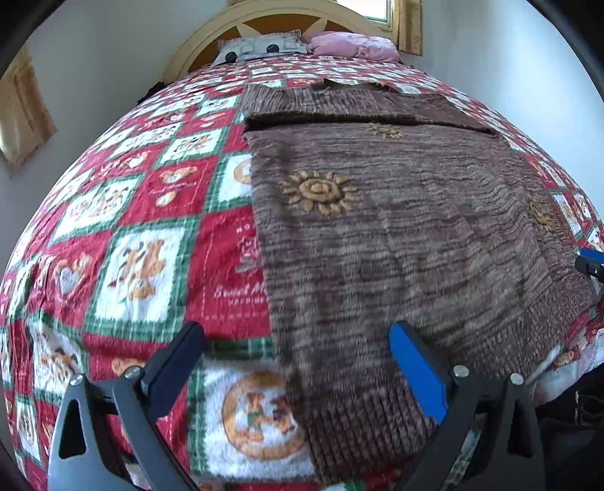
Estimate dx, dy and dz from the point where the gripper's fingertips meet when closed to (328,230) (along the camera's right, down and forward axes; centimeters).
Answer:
(2.1, -5.2, 1.4)

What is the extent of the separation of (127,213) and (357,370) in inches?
8.90

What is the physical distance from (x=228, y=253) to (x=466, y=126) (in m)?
0.41

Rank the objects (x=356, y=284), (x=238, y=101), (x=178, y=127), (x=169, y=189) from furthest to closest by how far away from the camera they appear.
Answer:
1. (x=238, y=101)
2. (x=178, y=127)
3. (x=169, y=189)
4. (x=356, y=284)

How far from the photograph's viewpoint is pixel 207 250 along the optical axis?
14.5 centimetres

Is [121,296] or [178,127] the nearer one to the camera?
[121,296]

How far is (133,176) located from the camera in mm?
218

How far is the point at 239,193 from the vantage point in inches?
6.90

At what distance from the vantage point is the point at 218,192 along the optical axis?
0.588 feet

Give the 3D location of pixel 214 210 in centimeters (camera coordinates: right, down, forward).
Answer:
(-6.2, -3.7, 16.7)

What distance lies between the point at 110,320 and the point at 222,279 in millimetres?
89

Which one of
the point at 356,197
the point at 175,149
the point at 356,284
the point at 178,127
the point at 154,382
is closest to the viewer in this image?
the point at 154,382

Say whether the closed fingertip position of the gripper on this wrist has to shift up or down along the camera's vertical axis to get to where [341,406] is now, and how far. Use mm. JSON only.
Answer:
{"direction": "down", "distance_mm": 35}

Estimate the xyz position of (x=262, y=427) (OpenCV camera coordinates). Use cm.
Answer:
(-1.6, 8.5, 9.3)

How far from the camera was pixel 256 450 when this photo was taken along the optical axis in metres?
0.09

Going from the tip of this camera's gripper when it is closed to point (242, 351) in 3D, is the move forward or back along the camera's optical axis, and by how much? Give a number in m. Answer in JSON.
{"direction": "back", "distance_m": 0.020}

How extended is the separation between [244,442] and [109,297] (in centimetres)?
13.2

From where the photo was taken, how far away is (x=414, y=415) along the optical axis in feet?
0.27

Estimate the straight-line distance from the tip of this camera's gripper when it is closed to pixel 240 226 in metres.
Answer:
0.07

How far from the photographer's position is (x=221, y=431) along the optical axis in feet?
0.30

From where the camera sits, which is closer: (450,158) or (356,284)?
(356,284)

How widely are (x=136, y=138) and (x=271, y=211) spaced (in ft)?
1.25

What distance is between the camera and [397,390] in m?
0.09

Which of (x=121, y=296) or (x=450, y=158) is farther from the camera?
(x=450, y=158)

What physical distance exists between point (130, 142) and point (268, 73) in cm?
52.4

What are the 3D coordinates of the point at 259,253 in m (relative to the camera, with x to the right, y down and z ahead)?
(-0.022, -0.003, 0.141)

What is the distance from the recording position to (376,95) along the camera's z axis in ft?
1.04
